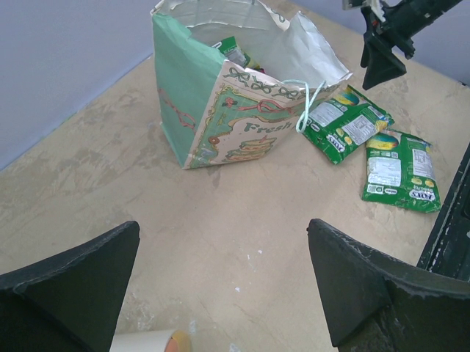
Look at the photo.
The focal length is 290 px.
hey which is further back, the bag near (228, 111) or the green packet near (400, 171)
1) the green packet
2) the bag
1)

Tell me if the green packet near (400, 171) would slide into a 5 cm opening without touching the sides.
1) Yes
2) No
2)

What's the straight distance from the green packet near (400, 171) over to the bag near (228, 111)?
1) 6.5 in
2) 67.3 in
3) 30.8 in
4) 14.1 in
4)

